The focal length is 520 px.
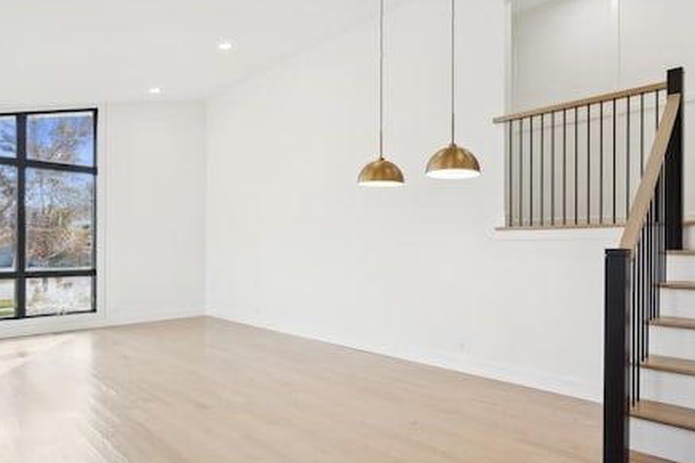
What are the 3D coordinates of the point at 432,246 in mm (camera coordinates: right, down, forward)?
(875, 160, 5352)

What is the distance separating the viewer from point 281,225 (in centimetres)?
747

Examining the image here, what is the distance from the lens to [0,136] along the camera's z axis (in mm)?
7478

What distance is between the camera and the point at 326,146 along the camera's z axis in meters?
6.73

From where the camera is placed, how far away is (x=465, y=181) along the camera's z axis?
5059 millimetres

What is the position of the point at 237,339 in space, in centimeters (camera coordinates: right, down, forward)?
(-143, 141, 684)

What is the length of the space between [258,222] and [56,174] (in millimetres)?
2993

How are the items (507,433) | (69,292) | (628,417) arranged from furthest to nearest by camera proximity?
(69,292)
(507,433)
(628,417)

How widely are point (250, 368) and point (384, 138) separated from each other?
9.42ft

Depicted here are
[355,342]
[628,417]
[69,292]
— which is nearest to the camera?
[628,417]

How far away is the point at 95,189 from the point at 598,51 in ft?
23.4

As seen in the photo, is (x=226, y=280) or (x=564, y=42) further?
(x=226, y=280)

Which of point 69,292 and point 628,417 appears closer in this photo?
point 628,417

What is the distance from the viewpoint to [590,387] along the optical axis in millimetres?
4014

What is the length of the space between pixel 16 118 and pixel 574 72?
731 cm

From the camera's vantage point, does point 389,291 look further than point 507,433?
Yes

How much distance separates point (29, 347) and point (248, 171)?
3711mm

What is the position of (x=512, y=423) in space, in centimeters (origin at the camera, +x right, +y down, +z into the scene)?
(114, 133, 352)

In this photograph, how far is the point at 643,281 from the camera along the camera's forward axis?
2.84 m

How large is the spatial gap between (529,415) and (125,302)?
6617 millimetres

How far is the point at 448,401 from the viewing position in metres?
4.06

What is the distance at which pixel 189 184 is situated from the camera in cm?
904

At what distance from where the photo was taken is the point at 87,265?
8.09 metres
